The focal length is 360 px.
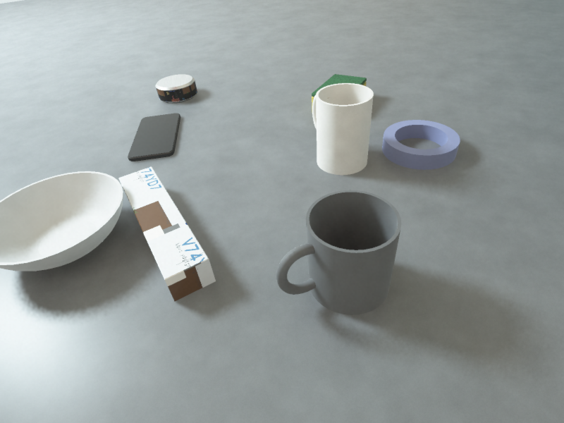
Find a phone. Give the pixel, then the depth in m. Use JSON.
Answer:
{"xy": [155, 137], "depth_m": 0.636}

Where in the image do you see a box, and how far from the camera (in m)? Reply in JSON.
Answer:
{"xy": [168, 235], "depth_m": 0.394}

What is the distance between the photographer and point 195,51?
105.5 cm

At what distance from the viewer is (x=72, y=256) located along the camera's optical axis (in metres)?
0.39

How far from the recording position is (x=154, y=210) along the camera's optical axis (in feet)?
1.41

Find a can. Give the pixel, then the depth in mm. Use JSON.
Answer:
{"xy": [176, 88], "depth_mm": 748}

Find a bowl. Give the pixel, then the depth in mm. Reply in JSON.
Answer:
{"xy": [58, 220], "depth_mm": 480}

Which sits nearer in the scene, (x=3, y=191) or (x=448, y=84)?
(x=3, y=191)

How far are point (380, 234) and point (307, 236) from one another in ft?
0.28

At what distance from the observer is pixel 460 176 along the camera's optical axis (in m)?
0.49

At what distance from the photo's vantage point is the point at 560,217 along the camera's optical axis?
1.375 ft

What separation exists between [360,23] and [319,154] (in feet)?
2.77

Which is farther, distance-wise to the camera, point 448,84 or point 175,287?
point 448,84

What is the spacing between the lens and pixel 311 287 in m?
0.34

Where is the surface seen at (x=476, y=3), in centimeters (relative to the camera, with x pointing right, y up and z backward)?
(67.7, 72.1, -123.4)

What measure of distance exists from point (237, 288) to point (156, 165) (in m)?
0.30

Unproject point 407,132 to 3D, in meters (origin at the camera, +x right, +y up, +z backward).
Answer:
(0.204, 0.127, -0.576)

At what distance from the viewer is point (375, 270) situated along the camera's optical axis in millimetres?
303

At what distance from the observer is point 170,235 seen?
0.39 meters

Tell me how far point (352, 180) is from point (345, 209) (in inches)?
6.21

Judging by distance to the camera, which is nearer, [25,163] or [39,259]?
[39,259]
